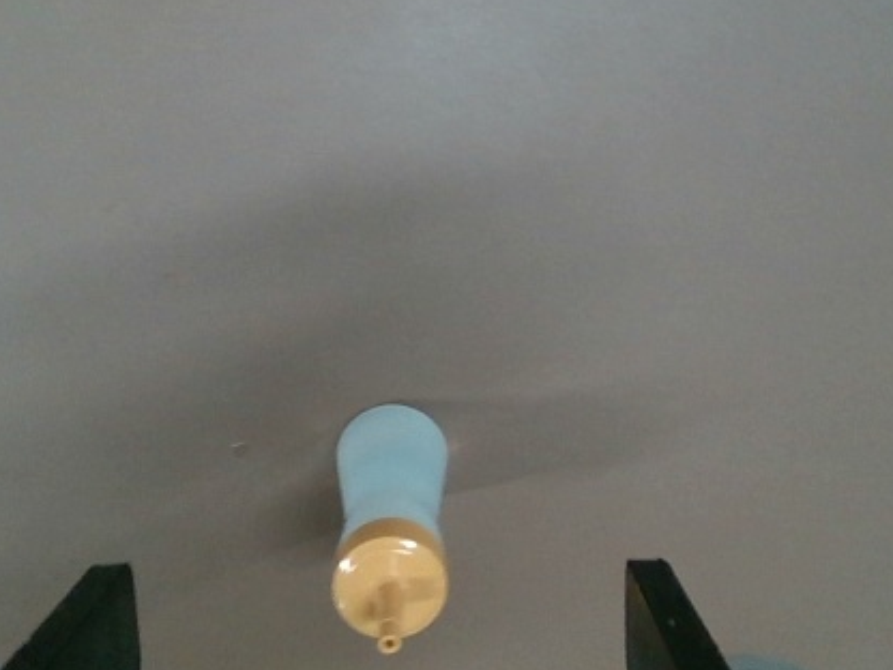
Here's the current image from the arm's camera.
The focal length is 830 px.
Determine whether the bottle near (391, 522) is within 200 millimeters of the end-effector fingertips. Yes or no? No
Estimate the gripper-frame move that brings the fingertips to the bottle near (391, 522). Left 9 millimeters, then down 86 millimeters, then forward 221 millimeters
